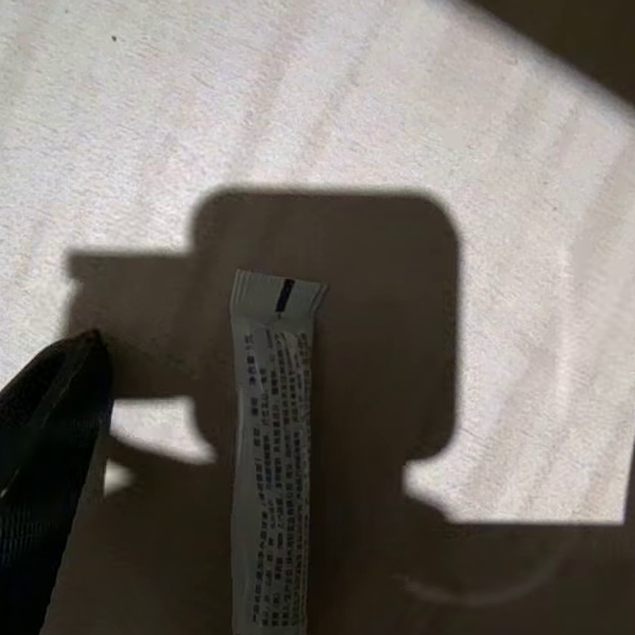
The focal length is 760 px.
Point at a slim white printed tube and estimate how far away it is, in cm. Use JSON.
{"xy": [276, 302], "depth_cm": 13.0}
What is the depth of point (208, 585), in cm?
13.7
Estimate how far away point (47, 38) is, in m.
0.121
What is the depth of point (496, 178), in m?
0.132
